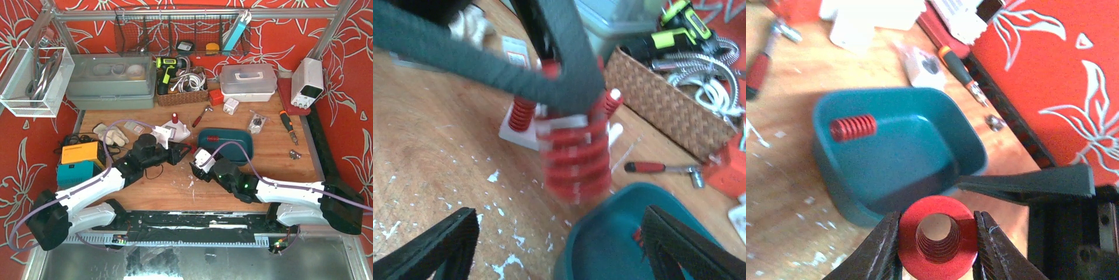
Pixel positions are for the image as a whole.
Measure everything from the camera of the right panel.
the smaller red coil spring located at (x=852, y=127) measured width ... 3 centimeters
the smaller red coil spring located at (x=852, y=127) tip-to-tip length ... 6 centimeters
farther object (the large spring located at (x=937, y=205) | the glossy tray located at (x=920, y=151)) ... the glossy tray
the smaller red coil spring located at (x=852, y=127) distance to camera ... 29 centimeters
